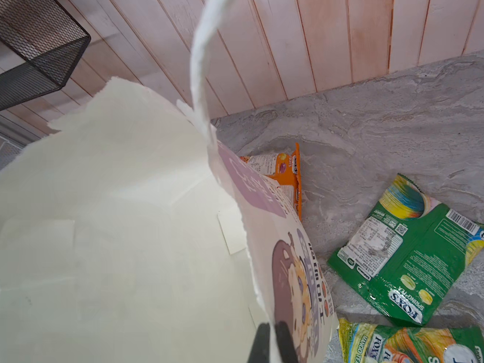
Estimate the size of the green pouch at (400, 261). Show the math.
True span: about 15.9 cm
Edges: (369, 302), (445, 204)
Span in pixels = sqrt((445 - 369)^2 + (302 - 204)^2) = 124 px
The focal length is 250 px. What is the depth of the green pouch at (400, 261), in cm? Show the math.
Depth = focal length * true span / span in pixels = 250 * 15.9 / 124 = 32.1 cm
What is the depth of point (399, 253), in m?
0.328
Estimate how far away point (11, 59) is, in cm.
49.1
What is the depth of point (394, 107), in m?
0.444
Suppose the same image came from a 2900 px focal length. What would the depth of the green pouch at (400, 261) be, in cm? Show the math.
Depth = focal length * true span / span in pixels = 2900 * 15.9 / 124 = 371.9 cm
